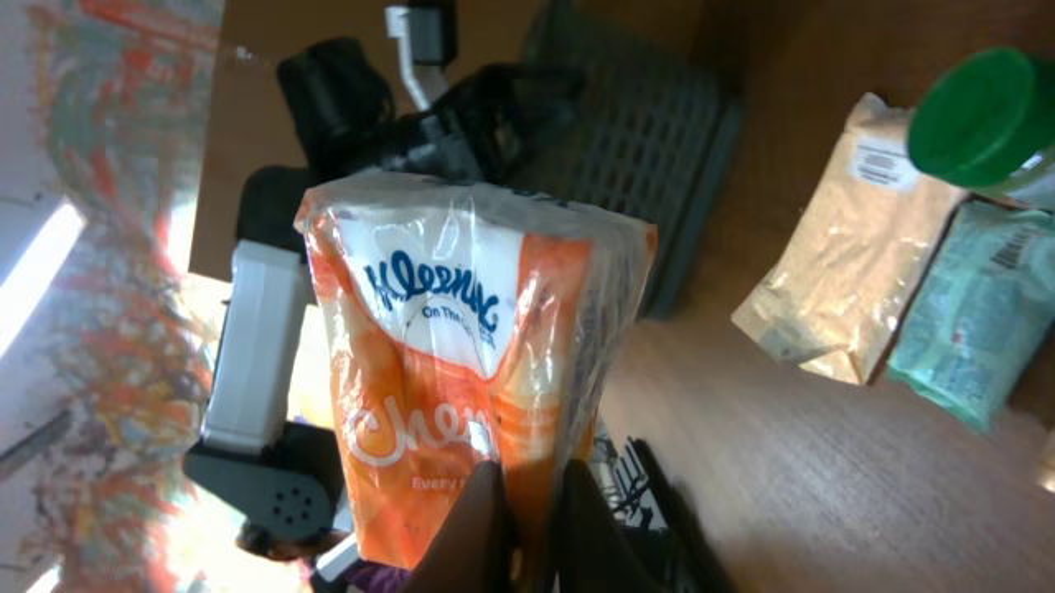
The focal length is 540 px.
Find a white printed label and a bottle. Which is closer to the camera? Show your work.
White printed label: at (881, 165), depth: about 40.6 cm
Bottle: at (983, 122), depth: about 26.8 cm
Depths: 26.8 < 40.6
Closer to the camera: bottle
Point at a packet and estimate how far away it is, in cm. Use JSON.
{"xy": [478, 280], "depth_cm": 8.7}
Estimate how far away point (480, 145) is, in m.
0.364
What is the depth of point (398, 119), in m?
0.424
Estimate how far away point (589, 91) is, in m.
0.640
